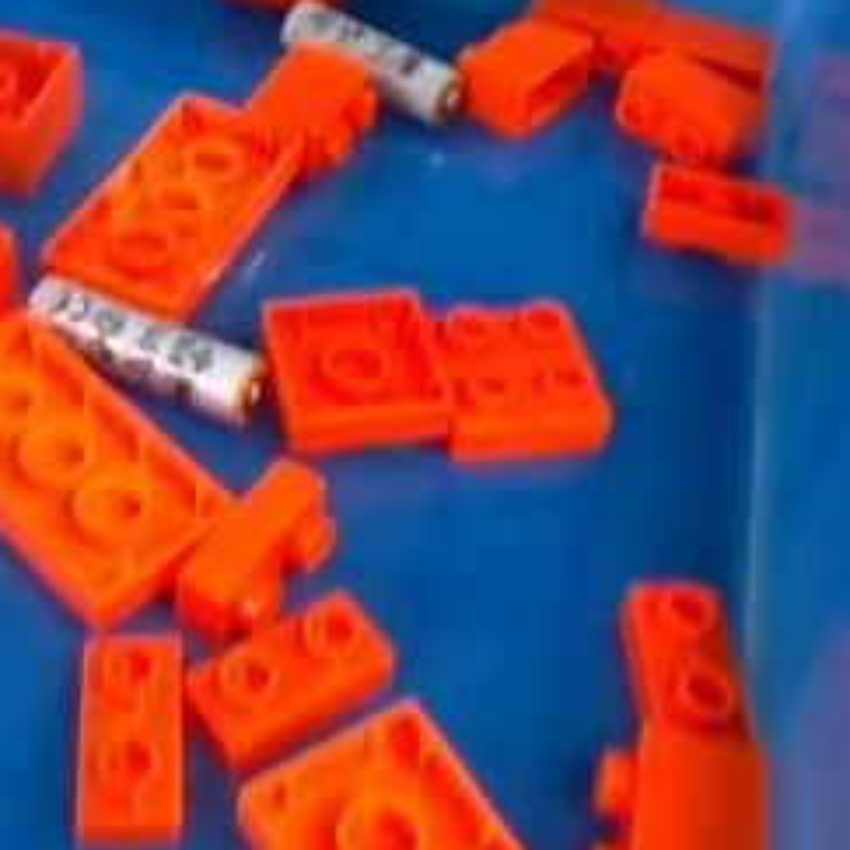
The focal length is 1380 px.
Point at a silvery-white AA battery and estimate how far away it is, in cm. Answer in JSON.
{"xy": [421, 85], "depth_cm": 30.7}
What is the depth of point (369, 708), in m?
0.21
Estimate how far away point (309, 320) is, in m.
0.26
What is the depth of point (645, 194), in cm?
30.3
